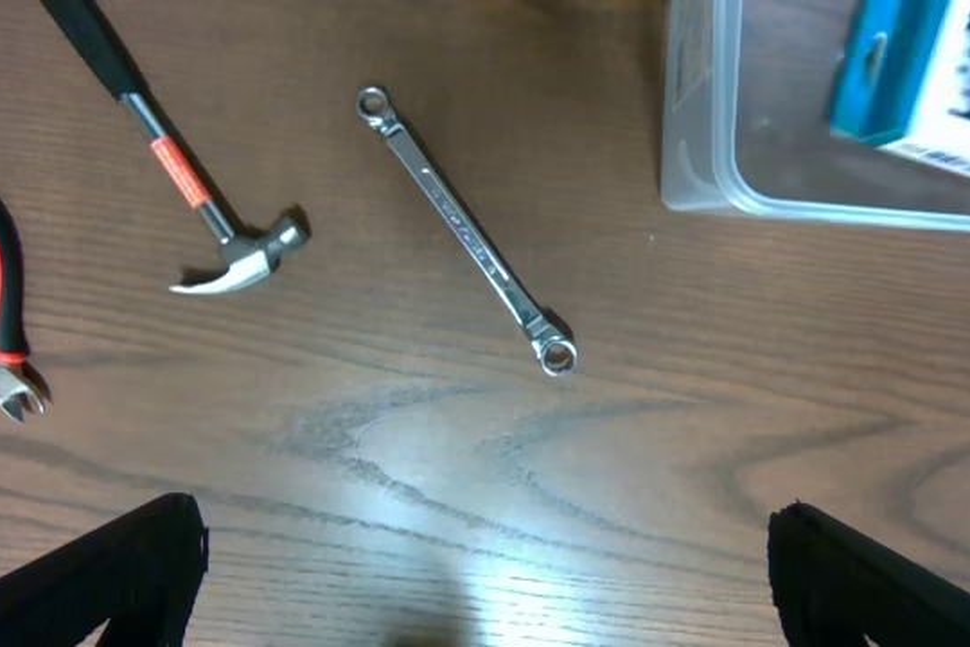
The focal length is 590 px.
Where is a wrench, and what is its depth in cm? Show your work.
Location: (467, 229)
Edges: (361, 92), (568, 370)
Size in the image = √((568 − 361)² + (370 − 92)²) = 347 px
Real size ≈ 16.9 cm
Distance from the camera = focal length × real size ÷ size in the image = 590 × 16.9 ÷ 347 = 28.7 cm
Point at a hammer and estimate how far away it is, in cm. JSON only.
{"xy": [180, 171], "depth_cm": 27.1}
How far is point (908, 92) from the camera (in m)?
0.261
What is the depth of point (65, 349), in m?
0.284
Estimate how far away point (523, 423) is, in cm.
29.4
